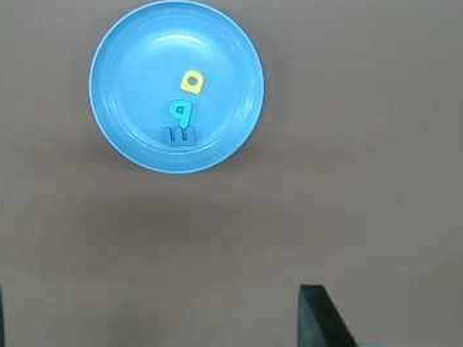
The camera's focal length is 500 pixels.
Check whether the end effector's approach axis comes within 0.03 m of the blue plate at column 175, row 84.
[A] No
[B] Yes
A
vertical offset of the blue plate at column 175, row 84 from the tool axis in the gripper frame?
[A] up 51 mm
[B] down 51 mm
A
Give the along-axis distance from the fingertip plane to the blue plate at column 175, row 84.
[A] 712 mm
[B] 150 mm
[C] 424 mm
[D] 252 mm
C
